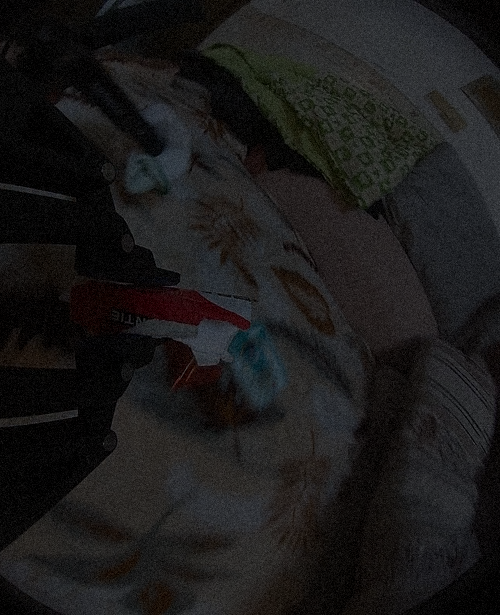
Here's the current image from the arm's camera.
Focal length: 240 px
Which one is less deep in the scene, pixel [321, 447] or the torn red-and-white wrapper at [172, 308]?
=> torn red-and-white wrapper at [172, 308]
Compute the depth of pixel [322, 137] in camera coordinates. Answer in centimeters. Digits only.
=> 41.1
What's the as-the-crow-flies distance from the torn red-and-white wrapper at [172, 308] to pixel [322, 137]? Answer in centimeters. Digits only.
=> 54.5
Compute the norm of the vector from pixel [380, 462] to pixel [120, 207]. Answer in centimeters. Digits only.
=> 52.0
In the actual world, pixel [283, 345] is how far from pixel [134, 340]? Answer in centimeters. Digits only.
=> 23.1
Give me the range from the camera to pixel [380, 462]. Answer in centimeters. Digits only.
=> 27.2
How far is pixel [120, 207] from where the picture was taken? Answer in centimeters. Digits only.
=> 21.0
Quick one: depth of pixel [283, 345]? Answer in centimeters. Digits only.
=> 28.7
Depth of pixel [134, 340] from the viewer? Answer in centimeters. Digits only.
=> 8.2
